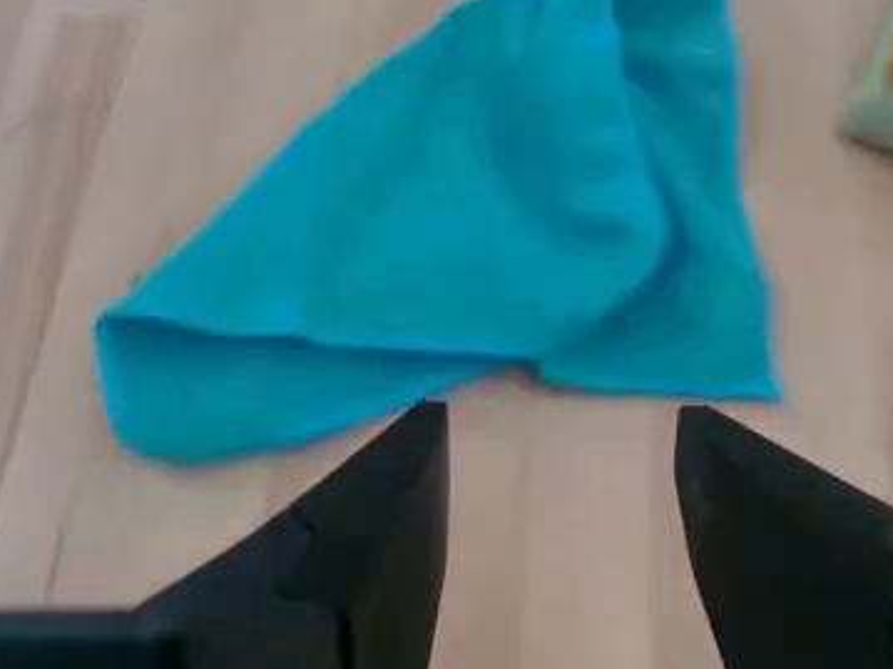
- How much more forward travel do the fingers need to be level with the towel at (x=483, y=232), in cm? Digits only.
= 21.8
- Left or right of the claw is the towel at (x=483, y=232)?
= left
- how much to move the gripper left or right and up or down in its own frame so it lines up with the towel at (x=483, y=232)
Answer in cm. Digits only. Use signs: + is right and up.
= [-2.0, -3.1]
